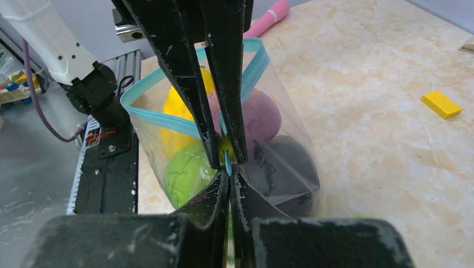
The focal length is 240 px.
Question: How much more must the gripper move forward for its fingers to be level with the yellow block?
(A) 20 cm
(B) 13 cm
Answer: A

Question: left or right of the gripper, the yellow block?
(A) left
(B) right
Answer: B

